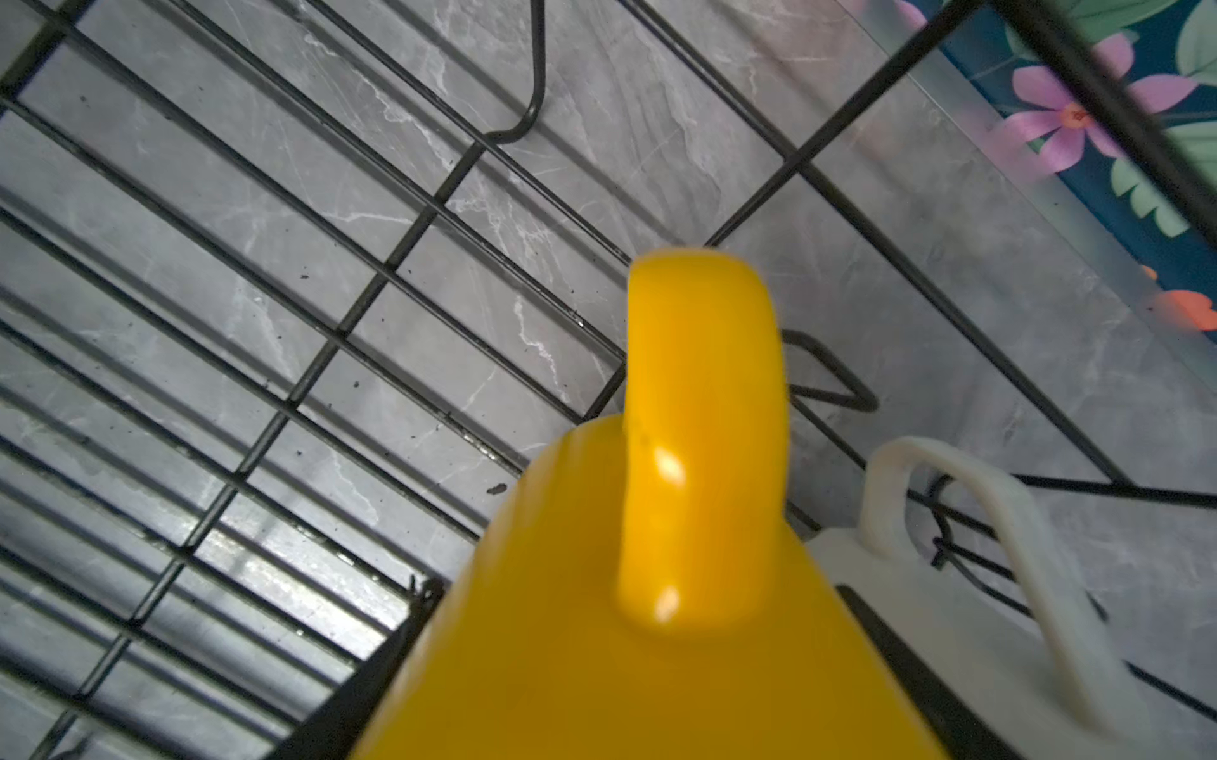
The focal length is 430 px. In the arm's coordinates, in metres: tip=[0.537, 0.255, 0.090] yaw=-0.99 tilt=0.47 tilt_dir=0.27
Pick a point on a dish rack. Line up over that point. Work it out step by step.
Dish rack: at (128, 645)
Spot straight below the gripper: (603, 500)
Gap right in the image ≈ -0.159 m
Gap up in the image ≈ -0.037 m
Image right, in the arm's axes = (cos(yaw), sin(yaw)) = (cos(-0.99), sin(-0.99)) = (0.549, -0.836)
Image up, in the arm's axes = (-sin(yaw), cos(yaw)) = (0.836, 0.549)
Move = gap right · image right + gap up · image up = -0.159 · (0.549, -0.836) + (-0.037) · (0.836, 0.549) = (-0.118, 0.113) m
New position = tip + move = (0.537, 0.255) + (-0.118, 0.113) = (0.419, 0.368) m
Distance to move = √((-0.118)² + 0.113²) = 0.163 m
Lined up already (within 0.02 m)? 0.163 ≥ 0.02, so no
